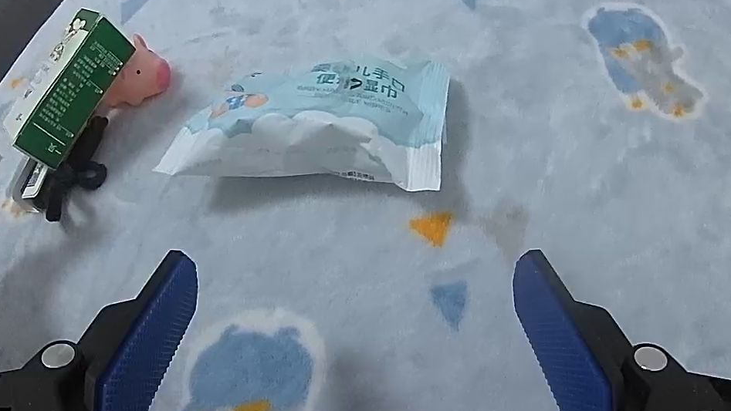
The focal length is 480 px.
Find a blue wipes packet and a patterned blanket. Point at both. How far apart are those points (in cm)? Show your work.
Blue wipes packet: at (323, 129), depth ≈ 16.6 cm
Patterned blanket: at (662, 237), depth ≈ 14.7 cm
Gap across the image ≈ 13.1 cm
Depth gap = 16.6 - 14.7 = 1.9 cm
Straight-line distance = √(gap across the image² + depth gap²) = √(13.1² + 1.9²) = 13.2 cm
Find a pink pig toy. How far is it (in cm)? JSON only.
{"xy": [145, 79], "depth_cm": 24.4}
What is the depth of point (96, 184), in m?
0.217
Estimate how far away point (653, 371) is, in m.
0.065
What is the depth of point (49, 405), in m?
0.055
